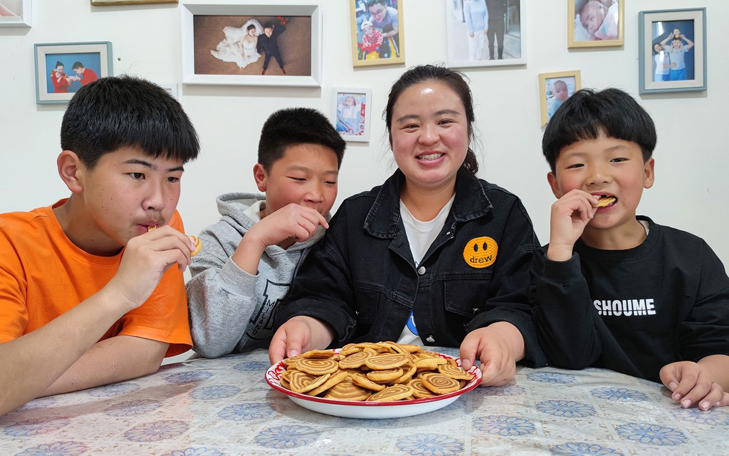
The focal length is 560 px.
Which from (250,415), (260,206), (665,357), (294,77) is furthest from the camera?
(294,77)

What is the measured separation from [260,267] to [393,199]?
37cm

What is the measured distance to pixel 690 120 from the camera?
1.77 meters

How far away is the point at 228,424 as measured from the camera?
745mm

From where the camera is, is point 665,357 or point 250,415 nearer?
point 250,415

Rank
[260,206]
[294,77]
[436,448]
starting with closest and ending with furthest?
1. [436,448]
2. [260,206]
3. [294,77]

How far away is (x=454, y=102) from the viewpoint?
135cm

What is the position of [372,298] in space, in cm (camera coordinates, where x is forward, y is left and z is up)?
(131, -2, -17)

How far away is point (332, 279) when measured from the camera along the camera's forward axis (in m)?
1.34

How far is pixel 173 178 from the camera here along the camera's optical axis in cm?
106

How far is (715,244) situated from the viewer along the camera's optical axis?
5.89 ft

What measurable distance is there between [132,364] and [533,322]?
0.77 metres

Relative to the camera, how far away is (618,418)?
77 centimetres

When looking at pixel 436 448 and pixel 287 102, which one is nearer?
pixel 436 448

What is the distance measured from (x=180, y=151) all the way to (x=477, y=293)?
2.34ft

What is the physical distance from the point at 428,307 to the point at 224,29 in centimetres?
124

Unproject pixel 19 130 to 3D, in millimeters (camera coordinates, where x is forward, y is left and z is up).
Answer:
(2033, 1260, 356)

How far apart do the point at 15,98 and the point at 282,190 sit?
1.25m

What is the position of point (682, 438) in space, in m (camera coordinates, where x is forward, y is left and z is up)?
(0.71, -0.41, -0.27)

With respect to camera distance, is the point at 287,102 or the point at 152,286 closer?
the point at 152,286

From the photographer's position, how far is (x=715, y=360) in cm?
102

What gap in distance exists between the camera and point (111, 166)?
99cm

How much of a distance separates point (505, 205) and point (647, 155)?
0.33 m
